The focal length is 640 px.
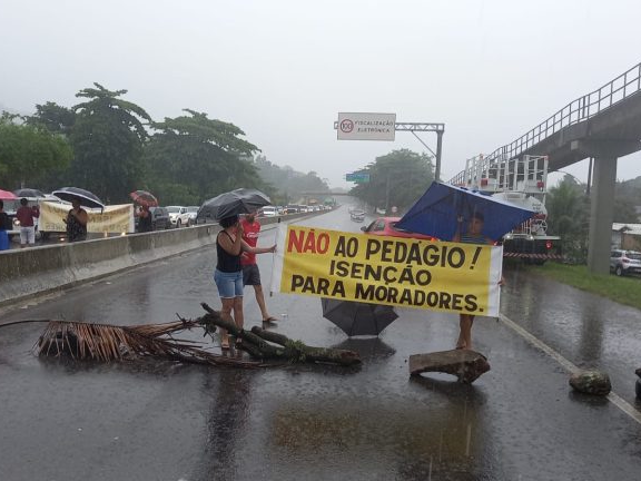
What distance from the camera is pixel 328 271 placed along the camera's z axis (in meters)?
8.03

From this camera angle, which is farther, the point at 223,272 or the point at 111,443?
the point at 223,272

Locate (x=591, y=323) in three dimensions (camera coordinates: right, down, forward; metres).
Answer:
(4.49, 1.38, 10.83)

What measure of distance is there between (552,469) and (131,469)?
114 inches

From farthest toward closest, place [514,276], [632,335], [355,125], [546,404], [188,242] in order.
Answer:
[355,125]
[188,242]
[514,276]
[632,335]
[546,404]

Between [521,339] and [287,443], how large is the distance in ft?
17.2

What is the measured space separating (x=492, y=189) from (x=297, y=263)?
641 inches

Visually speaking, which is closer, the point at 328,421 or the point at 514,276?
the point at 328,421

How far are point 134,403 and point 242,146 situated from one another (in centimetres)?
6317

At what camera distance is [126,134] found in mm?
48056

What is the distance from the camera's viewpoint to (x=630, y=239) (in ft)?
170

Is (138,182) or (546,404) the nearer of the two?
(546,404)

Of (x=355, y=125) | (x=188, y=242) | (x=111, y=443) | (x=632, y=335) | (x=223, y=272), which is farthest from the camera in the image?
(x=355, y=125)

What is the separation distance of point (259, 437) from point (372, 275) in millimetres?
3378

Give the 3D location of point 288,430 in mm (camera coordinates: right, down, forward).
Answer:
(-255, 1514, 5083)

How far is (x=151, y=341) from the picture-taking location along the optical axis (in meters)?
7.01

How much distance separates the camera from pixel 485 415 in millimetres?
5651

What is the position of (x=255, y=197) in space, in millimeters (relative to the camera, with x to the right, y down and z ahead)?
(-836, -549, 8140)

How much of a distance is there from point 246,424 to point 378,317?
3.88 metres

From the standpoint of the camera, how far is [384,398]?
6.02 metres

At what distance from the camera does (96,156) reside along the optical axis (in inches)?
1845

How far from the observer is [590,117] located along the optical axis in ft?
81.2

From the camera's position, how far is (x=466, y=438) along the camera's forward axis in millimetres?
5085
